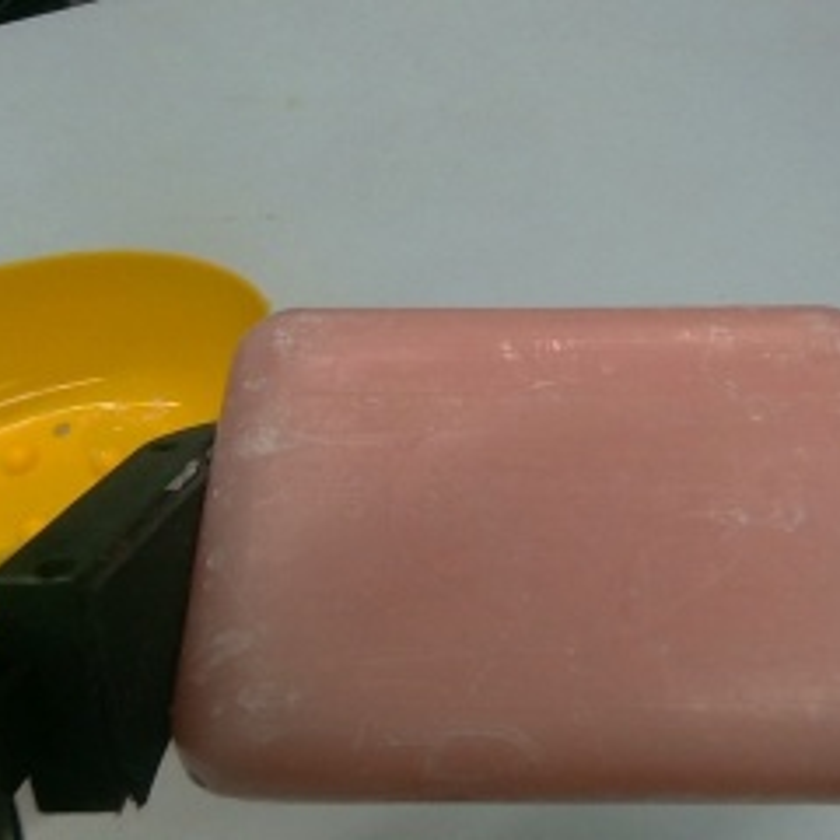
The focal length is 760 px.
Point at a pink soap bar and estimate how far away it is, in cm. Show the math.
Position in the image: (575, 586)
Endpoints: (581, 313), (581, 796)
Size in pixels = 796 − 313 = 483 px
Real size ≈ 4.8 cm
Depth = focal length × real size / size in pixels = 760 × 4.8 / 483 = 7.6 cm
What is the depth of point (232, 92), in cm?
30.8
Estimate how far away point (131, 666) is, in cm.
6.7
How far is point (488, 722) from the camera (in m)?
0.07
